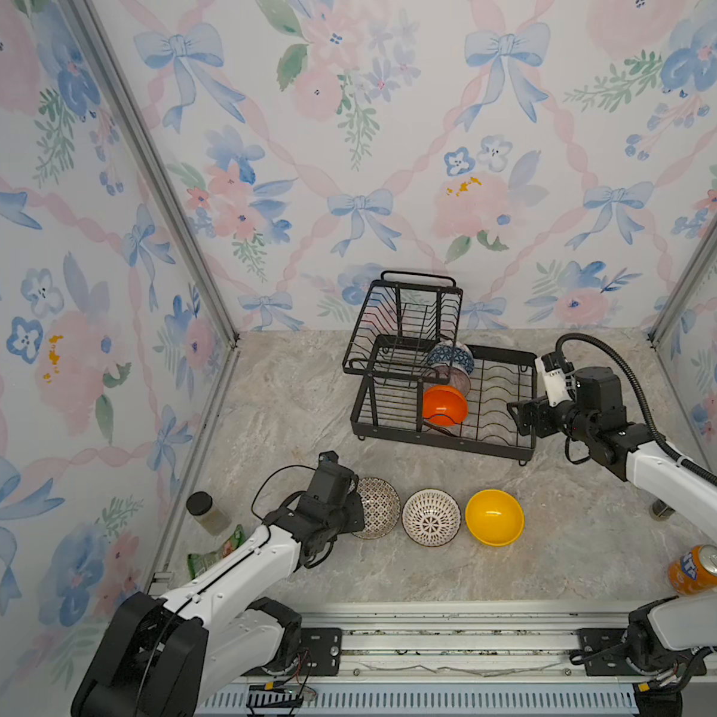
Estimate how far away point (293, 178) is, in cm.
93.7
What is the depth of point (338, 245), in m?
1.06
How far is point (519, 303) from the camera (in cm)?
119.3
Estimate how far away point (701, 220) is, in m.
1.00
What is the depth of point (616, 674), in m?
0.73
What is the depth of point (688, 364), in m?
1.14
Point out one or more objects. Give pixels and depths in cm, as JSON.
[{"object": "blue triangle pattern bowl", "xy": [452, 353], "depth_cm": 112.5}, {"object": "white lattice pattern bowl", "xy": [431, 517], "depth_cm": 89.4}, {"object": "yellow plastic bowl", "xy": [494, 517], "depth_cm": 86.9}, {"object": "small dark spice jar", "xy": [200, 503], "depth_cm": 81.8}, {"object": "aluminium base rail", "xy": [404, 659], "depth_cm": 74.5}]
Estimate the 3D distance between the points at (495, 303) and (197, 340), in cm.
76.2
